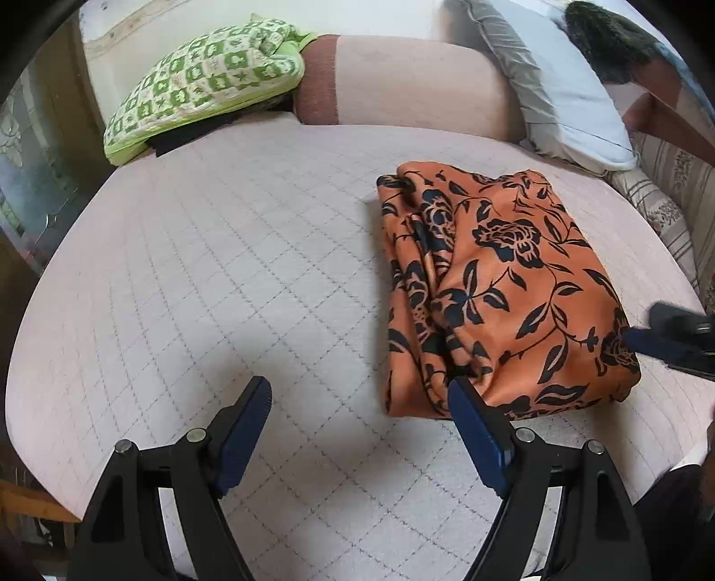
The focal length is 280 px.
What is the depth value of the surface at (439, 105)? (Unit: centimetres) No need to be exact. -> 45 centimetres
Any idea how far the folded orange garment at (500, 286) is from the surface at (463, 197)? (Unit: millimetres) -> 112 millimetres
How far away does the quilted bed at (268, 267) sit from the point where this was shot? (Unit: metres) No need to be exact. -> 0.25 metres
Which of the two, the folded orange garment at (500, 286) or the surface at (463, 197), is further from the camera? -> the surface at (463, 197)
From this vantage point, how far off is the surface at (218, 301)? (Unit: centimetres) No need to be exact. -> 22 centimetres
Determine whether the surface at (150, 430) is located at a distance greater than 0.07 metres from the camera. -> yes
